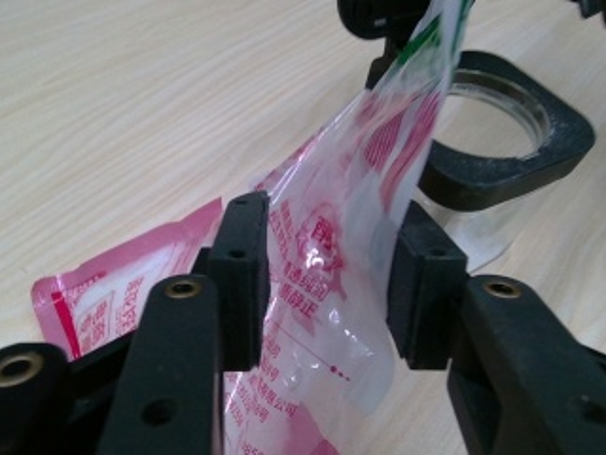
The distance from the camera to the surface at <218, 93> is 0.300 m.
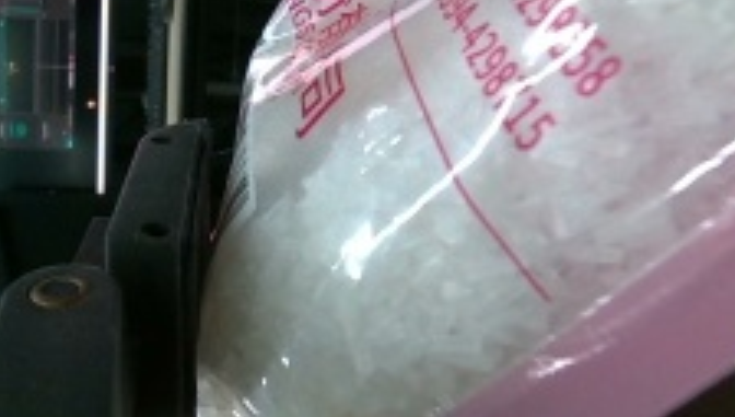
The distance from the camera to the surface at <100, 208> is 1.693 m.
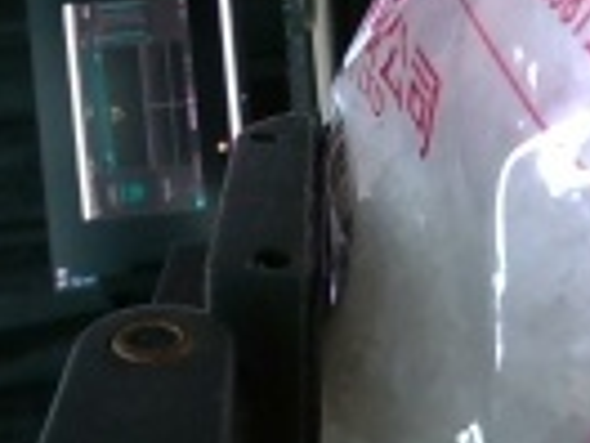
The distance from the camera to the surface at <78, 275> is 1.844 m.
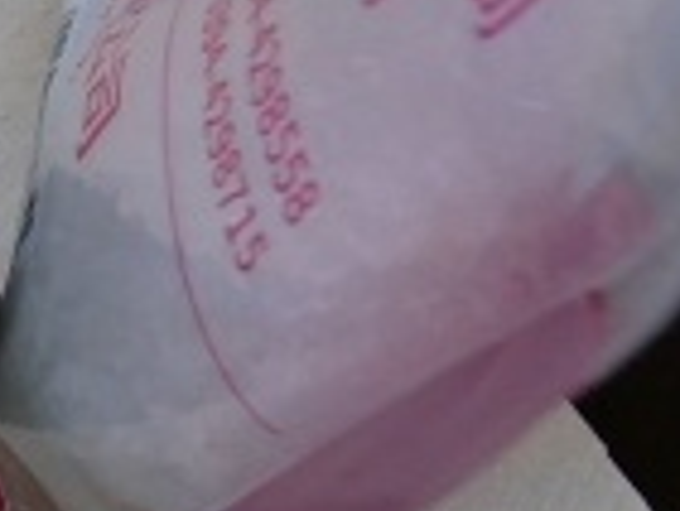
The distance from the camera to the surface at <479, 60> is 0.057 m.
